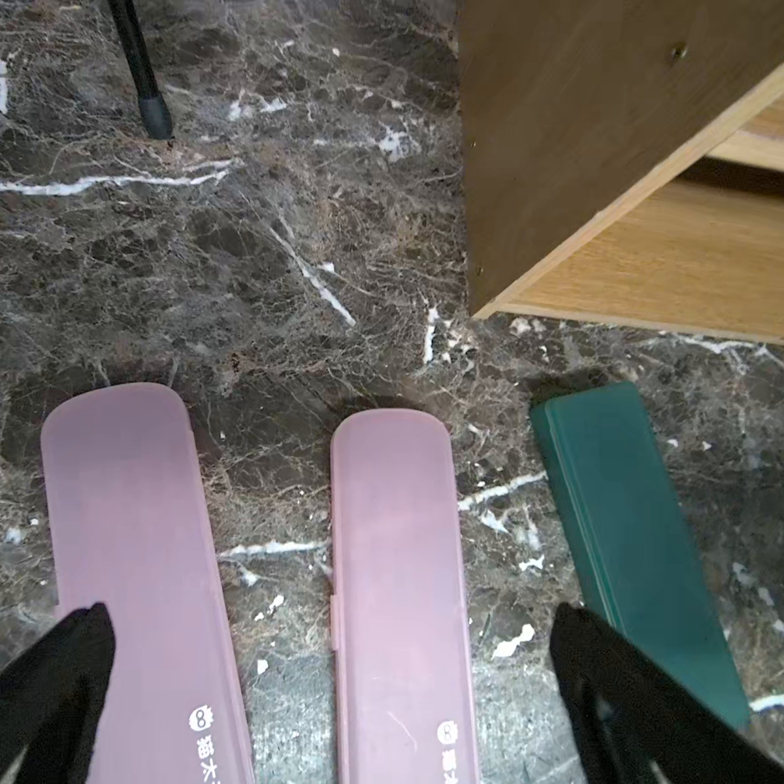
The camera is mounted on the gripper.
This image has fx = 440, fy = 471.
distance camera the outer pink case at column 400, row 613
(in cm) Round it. 24
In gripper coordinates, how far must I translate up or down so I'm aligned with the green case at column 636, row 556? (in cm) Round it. 12 down
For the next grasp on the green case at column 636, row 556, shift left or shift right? right
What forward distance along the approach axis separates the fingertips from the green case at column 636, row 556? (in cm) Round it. 13
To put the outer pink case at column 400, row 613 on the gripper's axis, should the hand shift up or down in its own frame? down
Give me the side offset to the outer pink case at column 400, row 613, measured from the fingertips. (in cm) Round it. 3 right
